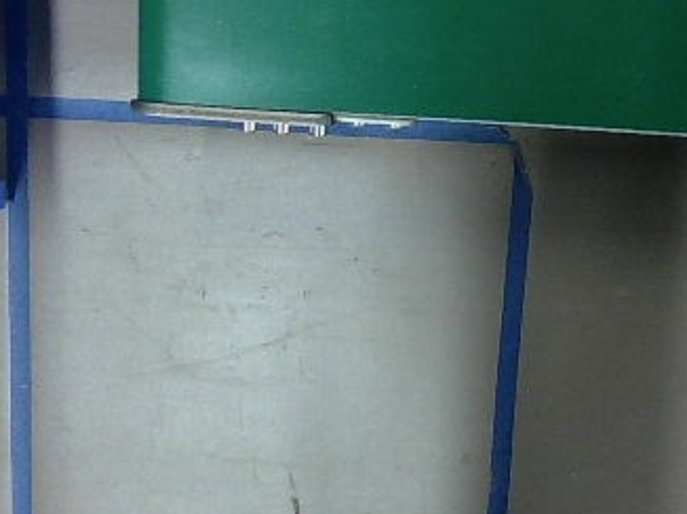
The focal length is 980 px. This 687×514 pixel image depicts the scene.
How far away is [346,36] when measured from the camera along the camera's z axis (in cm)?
38.3

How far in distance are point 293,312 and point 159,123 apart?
4.35 inches

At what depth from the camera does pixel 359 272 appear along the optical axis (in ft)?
1.556

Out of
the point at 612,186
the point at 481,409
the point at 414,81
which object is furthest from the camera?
the point at 481,409

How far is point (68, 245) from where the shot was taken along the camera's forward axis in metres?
0.484

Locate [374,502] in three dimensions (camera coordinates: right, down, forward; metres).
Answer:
(0.016, 0.124, 0.498)

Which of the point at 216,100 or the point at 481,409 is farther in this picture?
the point at 481,409

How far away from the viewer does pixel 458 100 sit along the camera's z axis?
15.08 inches

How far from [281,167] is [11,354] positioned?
0.537ft

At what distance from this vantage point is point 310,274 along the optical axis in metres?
0.477

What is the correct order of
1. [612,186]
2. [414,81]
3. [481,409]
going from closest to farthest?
1. [414,81]
2. [612,186]
3. [481,409]

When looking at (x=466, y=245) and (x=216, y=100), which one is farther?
(x=466, y=245)

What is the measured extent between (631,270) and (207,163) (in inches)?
8.23

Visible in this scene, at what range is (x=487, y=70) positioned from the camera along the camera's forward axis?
38.0 cm

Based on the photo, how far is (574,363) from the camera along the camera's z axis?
474mm

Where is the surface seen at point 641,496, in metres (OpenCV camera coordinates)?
(0.150, 0.121, 0.485)

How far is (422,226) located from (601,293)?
0.093 meters

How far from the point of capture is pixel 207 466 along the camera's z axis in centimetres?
50.2

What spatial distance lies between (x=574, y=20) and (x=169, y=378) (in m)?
0.262

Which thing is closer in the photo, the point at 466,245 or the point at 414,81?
the point at 414,81

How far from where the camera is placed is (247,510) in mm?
505

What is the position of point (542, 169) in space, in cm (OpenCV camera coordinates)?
(9.4, -4.1, 45.5)

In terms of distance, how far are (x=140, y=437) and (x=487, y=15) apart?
27.3 cm
